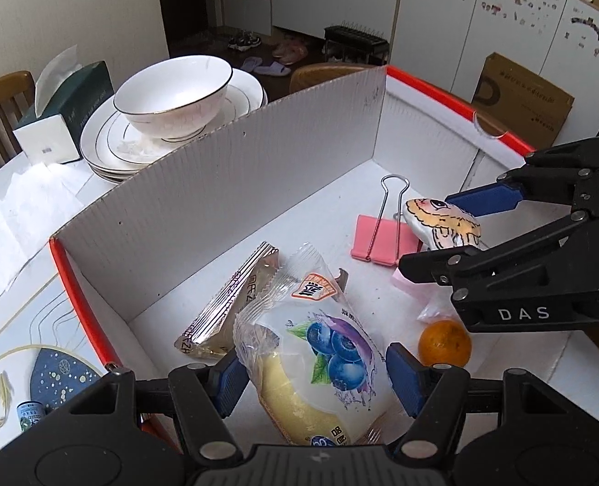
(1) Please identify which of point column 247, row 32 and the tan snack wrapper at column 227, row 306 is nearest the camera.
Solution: the tan snack wrapper at column 227, row 306
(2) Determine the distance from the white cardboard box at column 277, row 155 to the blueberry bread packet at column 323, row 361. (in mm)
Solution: approximately 163mm
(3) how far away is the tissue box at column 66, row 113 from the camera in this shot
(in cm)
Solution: approximately 31.0cm
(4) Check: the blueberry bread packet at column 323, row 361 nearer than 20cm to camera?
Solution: yes
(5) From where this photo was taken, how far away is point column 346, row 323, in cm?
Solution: approximately 13.9cm
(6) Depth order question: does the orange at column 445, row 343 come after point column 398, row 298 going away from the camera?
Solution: no
